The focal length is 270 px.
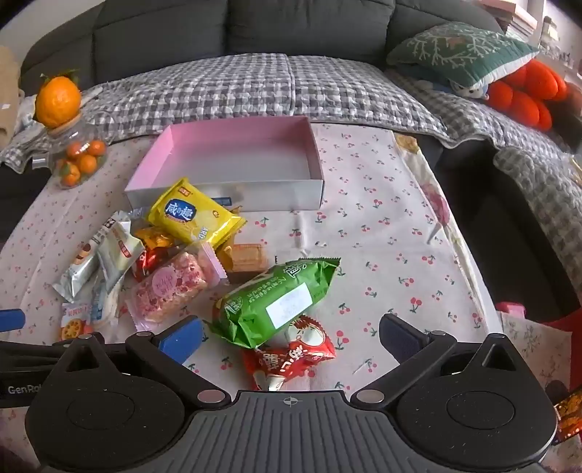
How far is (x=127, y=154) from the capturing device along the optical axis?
0.442m

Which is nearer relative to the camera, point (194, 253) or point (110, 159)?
point (194, 253)

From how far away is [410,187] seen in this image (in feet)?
1.236

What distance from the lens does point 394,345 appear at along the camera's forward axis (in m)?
0.108

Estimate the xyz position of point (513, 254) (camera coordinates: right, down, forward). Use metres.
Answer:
(0.445, 0.007, 0.412)

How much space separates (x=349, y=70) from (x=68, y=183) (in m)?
0.754

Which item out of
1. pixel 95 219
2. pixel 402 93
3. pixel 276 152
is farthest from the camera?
pixel 402 93

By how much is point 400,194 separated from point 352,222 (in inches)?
3.98

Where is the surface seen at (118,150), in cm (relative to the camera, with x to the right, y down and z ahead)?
(-35.9, -21.1, 45.3)

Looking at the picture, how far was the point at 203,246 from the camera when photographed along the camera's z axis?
0.239 meters

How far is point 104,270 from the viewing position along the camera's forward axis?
233 millimetres

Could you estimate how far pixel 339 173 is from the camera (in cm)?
39.0

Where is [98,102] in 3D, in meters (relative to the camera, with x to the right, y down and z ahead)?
(-0.583, -0.452, 0.573)

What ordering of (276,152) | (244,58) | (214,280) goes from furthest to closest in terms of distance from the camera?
1. (244,58)
2. (276,152)
3. (214,280)

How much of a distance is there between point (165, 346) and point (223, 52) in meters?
1.013

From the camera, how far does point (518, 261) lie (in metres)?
0.394

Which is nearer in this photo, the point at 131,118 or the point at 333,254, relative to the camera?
the point at 333,254

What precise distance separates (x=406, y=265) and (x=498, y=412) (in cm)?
25.7

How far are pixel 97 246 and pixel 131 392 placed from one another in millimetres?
293

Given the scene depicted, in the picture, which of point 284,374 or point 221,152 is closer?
point 284,374

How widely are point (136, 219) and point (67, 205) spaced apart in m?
0.243

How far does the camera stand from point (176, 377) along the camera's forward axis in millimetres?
64

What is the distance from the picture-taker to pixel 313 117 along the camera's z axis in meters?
0.462
